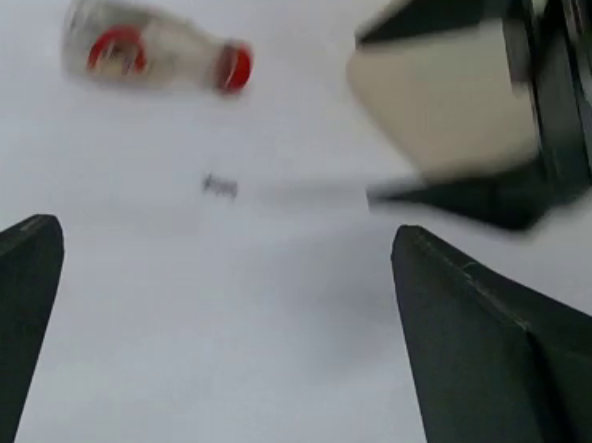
<question>From the camera's point of view, which is nearer: pixel column 421, row 56 or pixel column 276, row 303?</question>
<answer>pixel column 276, row 303</answer>
<question>How much distance separates the camera from the bottle (cm)? Leave out the unit.</question>
<answer>45.5</answer>
<question>Which is nearer in depth, pixel column 496, row 175 or pixel column 517, row 411?</question>
<answer>pixel column 517, row 411</answer>
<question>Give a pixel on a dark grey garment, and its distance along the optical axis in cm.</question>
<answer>No dark grey garment in this image</answer>
